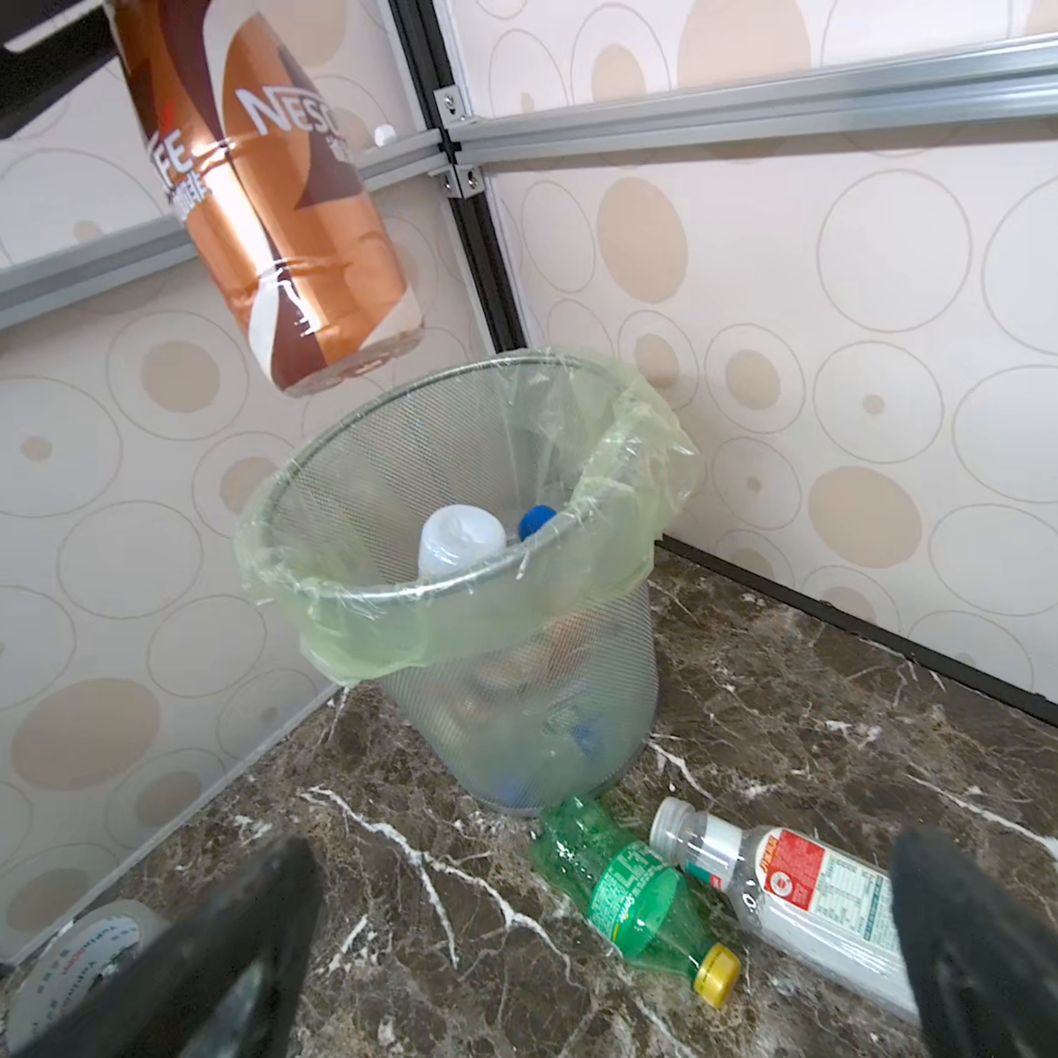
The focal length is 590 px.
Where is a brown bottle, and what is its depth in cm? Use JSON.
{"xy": [249, 152], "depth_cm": 17.3}
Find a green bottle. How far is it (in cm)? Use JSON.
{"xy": [590, 857], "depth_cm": 41.2}
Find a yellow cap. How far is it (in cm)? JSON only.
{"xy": [719, 972], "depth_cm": 36.2}
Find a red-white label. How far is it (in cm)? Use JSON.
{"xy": [790, 868], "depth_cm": 38.2}
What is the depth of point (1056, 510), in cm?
43.6
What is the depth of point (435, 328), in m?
0.684
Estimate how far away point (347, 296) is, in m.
0.186
